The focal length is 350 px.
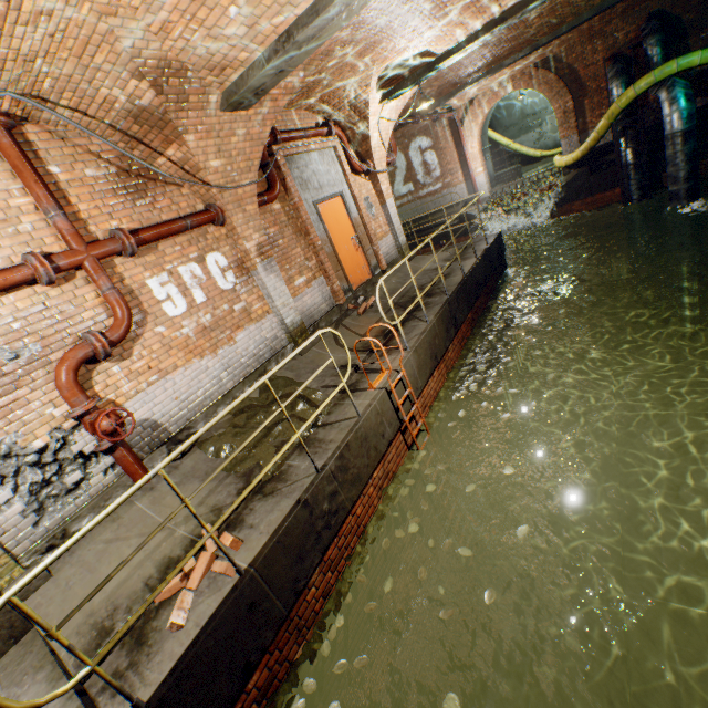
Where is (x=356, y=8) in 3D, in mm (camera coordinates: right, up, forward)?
(30, 3796, 3887)

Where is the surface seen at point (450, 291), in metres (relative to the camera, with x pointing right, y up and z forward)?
(2.16, 1.40, 7.91)

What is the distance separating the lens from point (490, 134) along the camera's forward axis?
2317 centimetres

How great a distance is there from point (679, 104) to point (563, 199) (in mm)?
4624

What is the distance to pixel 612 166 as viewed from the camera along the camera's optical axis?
13094 mm

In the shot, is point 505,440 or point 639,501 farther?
point 505,440

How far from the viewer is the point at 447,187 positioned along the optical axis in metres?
17.8

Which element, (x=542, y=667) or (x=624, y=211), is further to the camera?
(x=624, y=211)

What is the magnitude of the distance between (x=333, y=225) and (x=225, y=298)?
3.56 metres

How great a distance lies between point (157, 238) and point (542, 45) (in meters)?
12.2

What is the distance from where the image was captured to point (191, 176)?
5316 mm

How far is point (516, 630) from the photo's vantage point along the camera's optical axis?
604 centimetres

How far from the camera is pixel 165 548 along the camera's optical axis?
3.79 meters

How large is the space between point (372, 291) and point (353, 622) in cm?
674

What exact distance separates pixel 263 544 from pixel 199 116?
17.4 ft

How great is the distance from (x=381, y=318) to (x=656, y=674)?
7214 mm

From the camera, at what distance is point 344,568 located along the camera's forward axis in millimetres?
4234

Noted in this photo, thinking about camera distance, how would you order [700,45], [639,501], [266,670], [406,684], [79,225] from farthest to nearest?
1. [700,45]
2. [639,501]
3. [406,684]
4. [79,225]
5. [266,670]

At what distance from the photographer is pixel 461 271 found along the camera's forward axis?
8.46 m

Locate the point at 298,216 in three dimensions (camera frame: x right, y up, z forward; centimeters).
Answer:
(-117, 288, 740)

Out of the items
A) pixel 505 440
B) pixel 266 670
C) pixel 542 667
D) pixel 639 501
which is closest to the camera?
pixel 266 670

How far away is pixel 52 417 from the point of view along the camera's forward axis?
402 centimetres

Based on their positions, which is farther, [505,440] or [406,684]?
[505,440]
